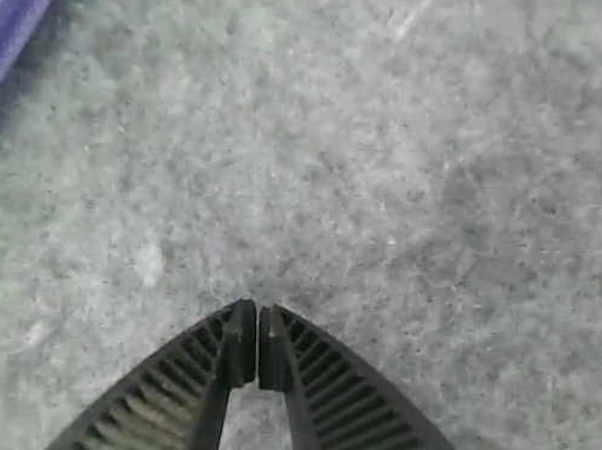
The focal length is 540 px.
point (210, 181) depth from viewpoint:
13.1 centimetres.
point (7, 121) depth from viewpoint:
13.0 centimetres.
point (595, 225) depth from viewpoint:
13.7 centimetres.
point (164, 22) depth from viewpoint:
13.4 centimetres.
